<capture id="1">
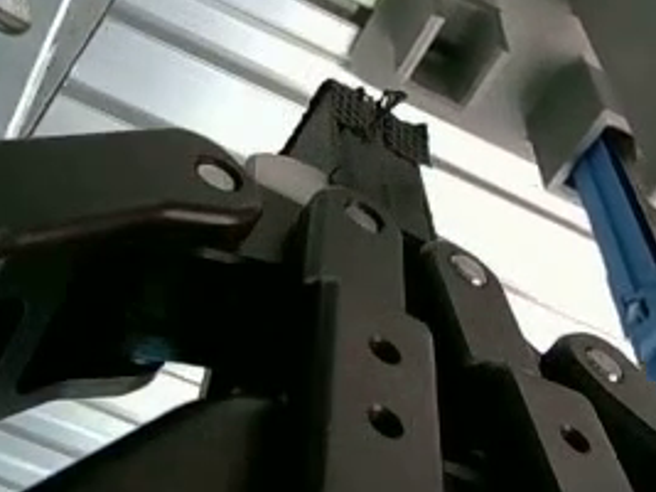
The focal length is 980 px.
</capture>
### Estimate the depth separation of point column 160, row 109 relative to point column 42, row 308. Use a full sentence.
The camera's distance to point column 160, row 109 is greater than its distance to point column 42, row 308 by 11.5 inches.

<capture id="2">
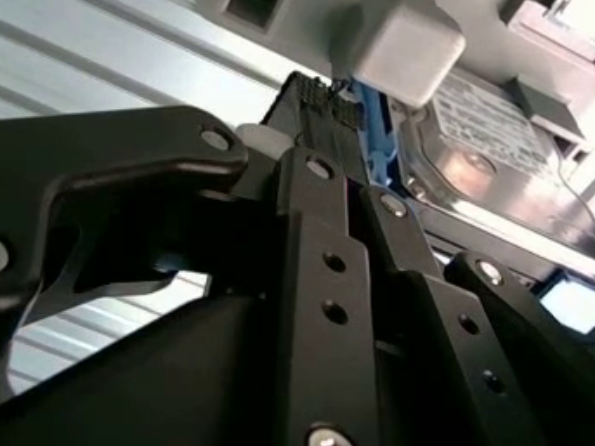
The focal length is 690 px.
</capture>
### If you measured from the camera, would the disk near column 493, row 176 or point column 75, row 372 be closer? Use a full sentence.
Looking at the disk near column 493, row 176 and point column 75, row 372, what sits nearer the lens is point column 75, row 372.

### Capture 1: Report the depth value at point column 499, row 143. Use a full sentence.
The depth at point column 499, row 143 is 15.4 inches.

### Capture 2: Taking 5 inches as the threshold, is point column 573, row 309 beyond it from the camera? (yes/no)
yes

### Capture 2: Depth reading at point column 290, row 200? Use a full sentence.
The depth of point column 290, row 200 is 4.3 inches.

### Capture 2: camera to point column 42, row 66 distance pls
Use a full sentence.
Point column 42, row 66 appears at a camera distance of 14.8 inches.

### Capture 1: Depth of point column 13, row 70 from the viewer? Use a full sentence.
Point column 13, row 70 has a depth from the camera of 7.6 inches.

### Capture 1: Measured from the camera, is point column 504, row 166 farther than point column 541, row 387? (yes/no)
yes

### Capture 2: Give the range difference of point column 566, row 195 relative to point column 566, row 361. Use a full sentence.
The camera's distance to point column 566, row 195 is greater than its distance to point column 566, row 361 by 7.3 inches.

